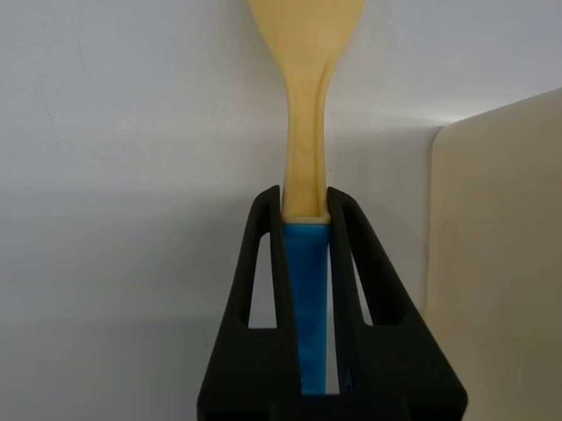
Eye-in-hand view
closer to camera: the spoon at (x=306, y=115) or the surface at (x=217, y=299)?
the spoon at (x=306, y=115)

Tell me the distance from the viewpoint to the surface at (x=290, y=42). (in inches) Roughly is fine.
5 inches

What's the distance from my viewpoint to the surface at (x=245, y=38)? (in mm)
148 millimeters

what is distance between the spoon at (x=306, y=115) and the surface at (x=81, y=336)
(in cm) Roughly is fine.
11 centimeters

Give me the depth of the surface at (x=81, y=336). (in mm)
139 millimeters

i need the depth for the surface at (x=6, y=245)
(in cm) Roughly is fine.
13 centimeters

